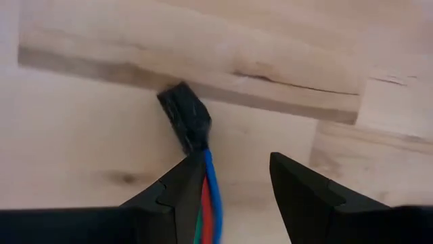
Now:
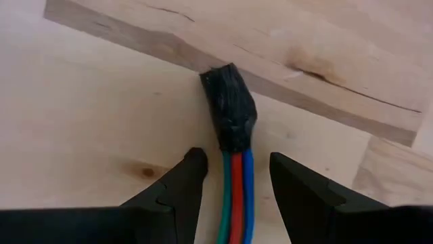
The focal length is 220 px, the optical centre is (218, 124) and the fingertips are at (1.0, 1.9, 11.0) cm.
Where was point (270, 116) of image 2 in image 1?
[224, 118]
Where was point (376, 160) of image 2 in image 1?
[325, 140]
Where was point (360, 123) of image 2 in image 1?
[307, 112]
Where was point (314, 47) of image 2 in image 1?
[256, 54]
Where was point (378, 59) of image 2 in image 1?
[313, 57]
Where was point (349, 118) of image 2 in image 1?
[295, 109]
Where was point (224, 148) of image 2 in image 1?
[187, 148]
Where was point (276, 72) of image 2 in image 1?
[224, 80]
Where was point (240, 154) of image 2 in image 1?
[202, 152]
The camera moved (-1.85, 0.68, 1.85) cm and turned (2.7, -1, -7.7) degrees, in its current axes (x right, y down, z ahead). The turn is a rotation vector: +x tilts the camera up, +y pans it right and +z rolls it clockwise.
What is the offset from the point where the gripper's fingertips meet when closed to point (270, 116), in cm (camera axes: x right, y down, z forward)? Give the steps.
Match in image 1: (224, 118)
Lens distortion: small
Without the rotation = (224, 118) rotated by (-2.7, 1, 7.7) degrees = (228, 129)
Shift in x = 228 - 270 = -42 px
Pixels from centre = 228 - 218 = 10 px
Depth = (focal length · move right - pixels from centre · move ahead) / shift = (220 · (-1.85) - 10 · 1.85) / (-42) = (-407 - 18.5) / (-42) = -425.5 / (-42) = 10.1 cm
Right of the camera = (x - centre x) · depth / focal length = (270 - 218) · 10.1 / 220 = 2.4 cm
Down from the camera = (y - centre y) · depth / focal length = (116 - 124) · 10.1 / 220 = -0.4 cm
From the fingertips = (right, down, depth) - fingertips = (2.4, -0.4, 10.1) - (1.0, 1.9, 11.0) = (1.4, -2.3, -0.9) cm
Between the fingers? no
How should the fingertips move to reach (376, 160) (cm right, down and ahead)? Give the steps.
Match in image 1: (325, 140)
Lens distortion: small
Without the rotation = (325, 140) rotated by (-2.7, 1, 7.7) degrees = (327, 165)
Shift in x = 327 - 376 = -49 px
Pixels from centre = 327 - 218 = 109 px
Depth = (focal length · move right - pixels from centre · move ahead) / shift = (220 · (-1.85) - 109 · 1.85) / (-49) = (-407 - 201.65) / (-49) = -608.65 / (-49) = 12.4 cm
Right of the camera = (x - centre x) · depth / focal length = (376 - 218) · 12.4 / 220 = 8.9 cm
Down from the camera = (y - centre y) · depth / focal length = (160 - 124) · 12.4 / 220 = 2.0 cm
From the fingertips = (right, down, depth) - fingertips = (8.9, 2.0, 12.4) - (1.0, 1.9, 11.0) = (7.9, 0.1, 1.4) cm
Between the fingers? no
